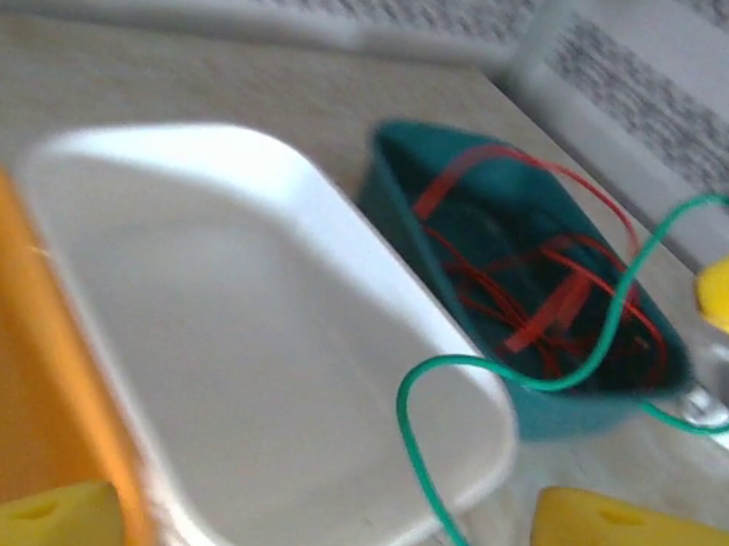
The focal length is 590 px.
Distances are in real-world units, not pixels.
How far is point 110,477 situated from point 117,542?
0.353ft

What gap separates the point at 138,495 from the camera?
0.173 metres

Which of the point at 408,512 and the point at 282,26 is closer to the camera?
the point at 408,512

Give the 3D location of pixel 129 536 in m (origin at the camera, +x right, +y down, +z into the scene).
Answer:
(-0.070, 0.078, 0.167)

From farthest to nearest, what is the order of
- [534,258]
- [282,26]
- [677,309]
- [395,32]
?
[395,32] > [282,26] > [677,309] > [534,258]

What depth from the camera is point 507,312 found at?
16.68 inches

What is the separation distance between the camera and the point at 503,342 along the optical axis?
1.318ft

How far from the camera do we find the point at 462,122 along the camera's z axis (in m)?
0.655

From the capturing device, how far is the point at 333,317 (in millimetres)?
347

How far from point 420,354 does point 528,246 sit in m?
0.212

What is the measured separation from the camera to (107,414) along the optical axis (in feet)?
0.615

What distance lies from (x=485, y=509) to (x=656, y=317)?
0.557 ft

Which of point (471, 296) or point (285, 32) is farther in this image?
point (285, 32)

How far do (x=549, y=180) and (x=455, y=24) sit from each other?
351 millimetres

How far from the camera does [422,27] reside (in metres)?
0.707

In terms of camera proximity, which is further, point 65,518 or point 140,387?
point 140,387

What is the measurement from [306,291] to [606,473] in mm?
209

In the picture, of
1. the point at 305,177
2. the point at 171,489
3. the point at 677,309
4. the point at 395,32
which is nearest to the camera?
the point at 171,489

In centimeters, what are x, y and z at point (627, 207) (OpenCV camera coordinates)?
(31.5, -7.7, 73.3)

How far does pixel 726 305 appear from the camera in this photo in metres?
0.187

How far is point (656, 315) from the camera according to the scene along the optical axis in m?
0.379

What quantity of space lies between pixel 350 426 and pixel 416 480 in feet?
0.139

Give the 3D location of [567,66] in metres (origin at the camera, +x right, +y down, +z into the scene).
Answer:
(0.258, -0.262, 0.783)
